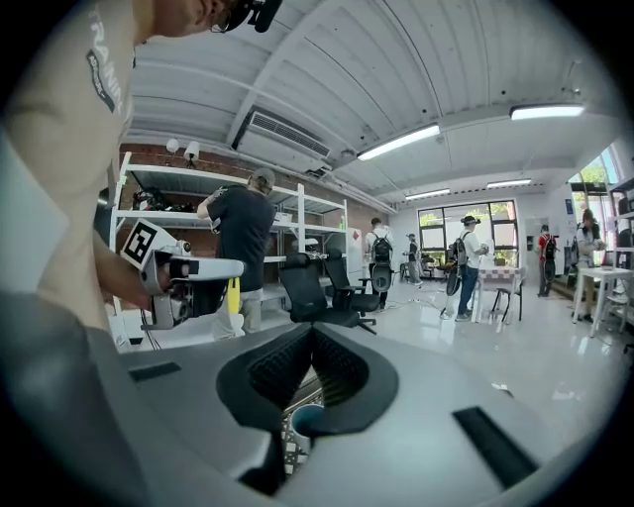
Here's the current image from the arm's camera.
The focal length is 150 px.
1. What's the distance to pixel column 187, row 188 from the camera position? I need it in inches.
54.7 in
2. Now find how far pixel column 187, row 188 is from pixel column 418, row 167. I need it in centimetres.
420.7 cm
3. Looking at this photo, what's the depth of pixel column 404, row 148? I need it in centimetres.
214.2 cm
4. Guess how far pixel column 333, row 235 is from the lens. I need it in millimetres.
2873 mm
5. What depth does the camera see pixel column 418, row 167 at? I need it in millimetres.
2702 mm
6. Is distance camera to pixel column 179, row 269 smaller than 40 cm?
Yes
